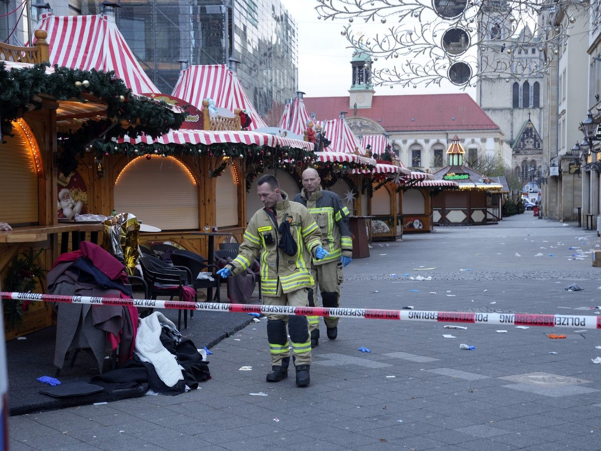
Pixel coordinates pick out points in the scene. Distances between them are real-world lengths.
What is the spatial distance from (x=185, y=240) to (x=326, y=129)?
14.4m

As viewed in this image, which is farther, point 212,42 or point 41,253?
point 212,42

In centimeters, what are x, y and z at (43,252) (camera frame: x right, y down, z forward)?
(-296, 31, 868)

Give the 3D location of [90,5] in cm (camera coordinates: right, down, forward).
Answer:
(-804, -843, 2887)

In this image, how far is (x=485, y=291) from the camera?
12.5 metres

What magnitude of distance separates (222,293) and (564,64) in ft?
120

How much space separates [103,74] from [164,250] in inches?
247

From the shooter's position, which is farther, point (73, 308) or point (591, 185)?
point (591, 185)

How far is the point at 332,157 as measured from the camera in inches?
843

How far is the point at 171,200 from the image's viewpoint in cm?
1458

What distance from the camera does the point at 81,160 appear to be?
45.1 ft

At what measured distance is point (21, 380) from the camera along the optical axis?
6.29 m

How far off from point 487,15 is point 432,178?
119 ft

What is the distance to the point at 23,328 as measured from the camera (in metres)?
8.28

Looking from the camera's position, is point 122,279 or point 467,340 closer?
point 122,279

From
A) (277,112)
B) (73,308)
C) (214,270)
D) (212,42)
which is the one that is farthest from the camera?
(277,112)

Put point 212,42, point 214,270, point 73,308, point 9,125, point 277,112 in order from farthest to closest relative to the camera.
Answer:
point 277,112 → point 212,42 → point 214,270 → point 9,125 → point 73,308

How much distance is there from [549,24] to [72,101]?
520 centimetres

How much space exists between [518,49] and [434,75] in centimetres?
141

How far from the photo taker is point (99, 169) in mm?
13730

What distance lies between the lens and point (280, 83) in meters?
47.1

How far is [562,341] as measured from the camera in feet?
26.3

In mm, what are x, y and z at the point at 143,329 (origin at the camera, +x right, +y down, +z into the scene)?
(-1427, 940, 6842)
